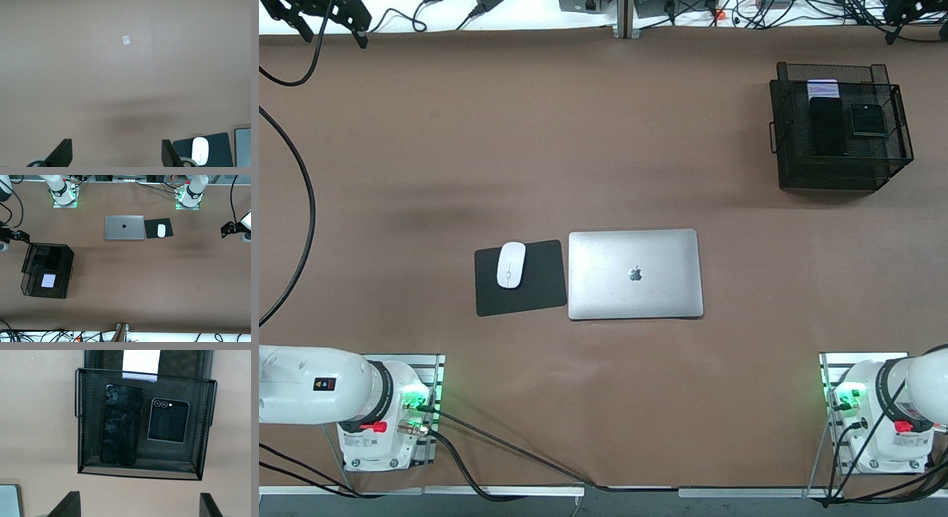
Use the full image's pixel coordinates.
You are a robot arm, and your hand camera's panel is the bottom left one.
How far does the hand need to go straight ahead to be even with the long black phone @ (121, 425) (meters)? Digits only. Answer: 0.233
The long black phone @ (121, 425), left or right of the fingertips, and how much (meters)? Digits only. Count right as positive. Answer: -0.053
